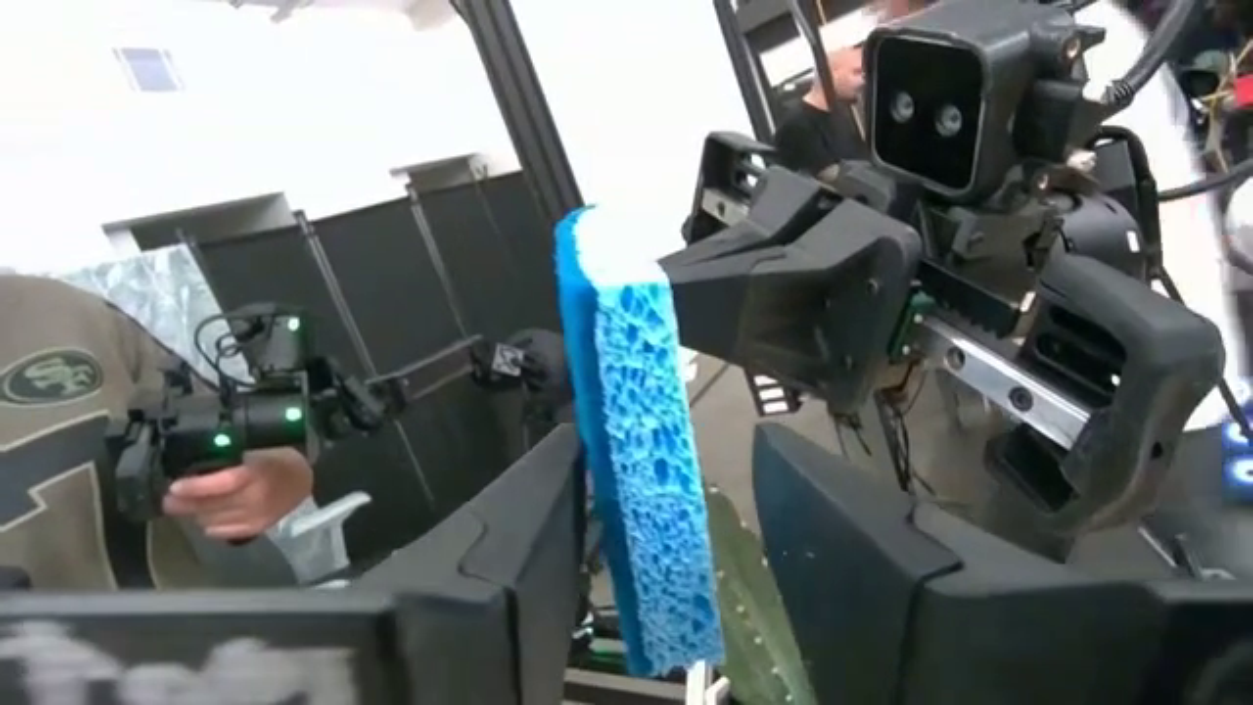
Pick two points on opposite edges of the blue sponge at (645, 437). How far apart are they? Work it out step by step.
Physical span ≈ 1.6 cm
Edge pixels: (586, 447), (691, 431)
Span in pixels = sqrt((691 - 586)^2 + (447 - 431)^2) = 106 px
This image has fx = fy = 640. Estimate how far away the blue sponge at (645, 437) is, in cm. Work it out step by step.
Distance from the camera = focal length * physical span / span in pixels = 640 * 1.6 / 106 = 9.7 cm
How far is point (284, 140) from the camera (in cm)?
307.9
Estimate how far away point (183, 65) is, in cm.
286.1
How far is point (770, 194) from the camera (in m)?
0.209
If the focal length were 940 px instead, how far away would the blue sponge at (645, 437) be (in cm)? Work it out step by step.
Distance from the camera = focal length * physical span / span in pixels = 940 * 1.6 / 106 = 14.2 cm
